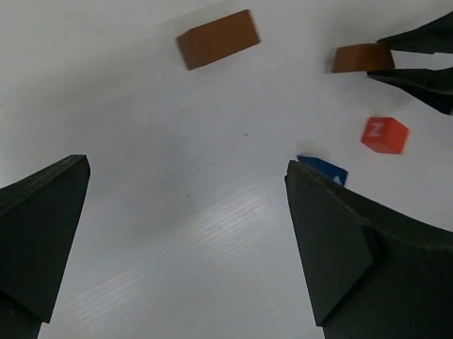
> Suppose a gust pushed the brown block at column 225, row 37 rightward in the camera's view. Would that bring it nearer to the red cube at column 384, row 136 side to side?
yes
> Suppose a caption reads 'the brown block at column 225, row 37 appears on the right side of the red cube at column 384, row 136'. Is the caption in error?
yes
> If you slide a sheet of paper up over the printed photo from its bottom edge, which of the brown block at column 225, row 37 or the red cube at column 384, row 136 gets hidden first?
the red cube
